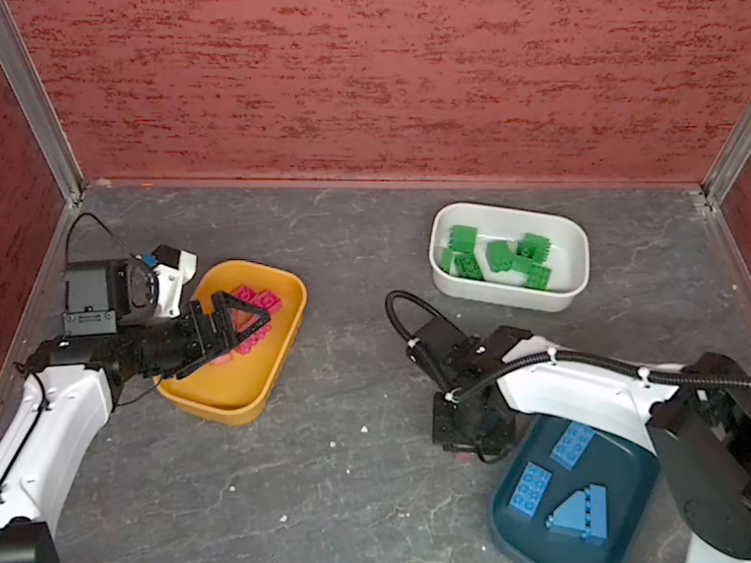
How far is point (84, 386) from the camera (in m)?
0.572
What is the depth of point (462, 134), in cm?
119.5
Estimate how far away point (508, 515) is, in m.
0.860
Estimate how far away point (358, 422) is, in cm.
95.0
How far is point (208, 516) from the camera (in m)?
0.863
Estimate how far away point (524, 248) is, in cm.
111.2
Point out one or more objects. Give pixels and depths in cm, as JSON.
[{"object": "green long brick", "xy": [464, 264], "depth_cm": 110.8}, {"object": "green brick", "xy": [534, 248], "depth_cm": 111.1}, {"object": "white plastic bin", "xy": [569, 261], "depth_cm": 113.2}, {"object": "yellow plastic bin", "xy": [252, 379], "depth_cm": 100.2}]
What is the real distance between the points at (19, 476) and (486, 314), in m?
0.740
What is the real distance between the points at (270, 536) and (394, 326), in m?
0.316
